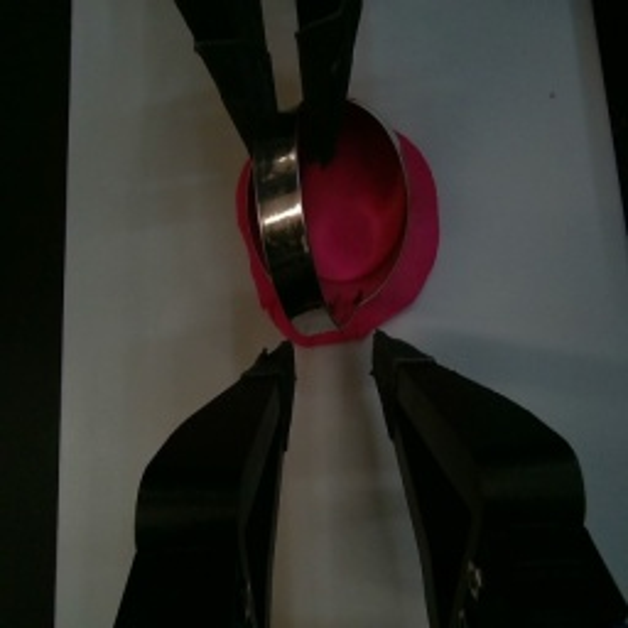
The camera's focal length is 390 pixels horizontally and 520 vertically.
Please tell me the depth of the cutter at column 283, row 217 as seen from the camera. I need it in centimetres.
12.4cm.
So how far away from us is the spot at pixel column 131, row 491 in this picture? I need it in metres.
0.176m.
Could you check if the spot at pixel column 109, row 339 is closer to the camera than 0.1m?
No.
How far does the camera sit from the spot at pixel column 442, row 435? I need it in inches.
3.4in.
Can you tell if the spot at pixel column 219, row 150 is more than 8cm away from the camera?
Yes.
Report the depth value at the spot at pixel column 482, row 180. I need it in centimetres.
17.2cm.
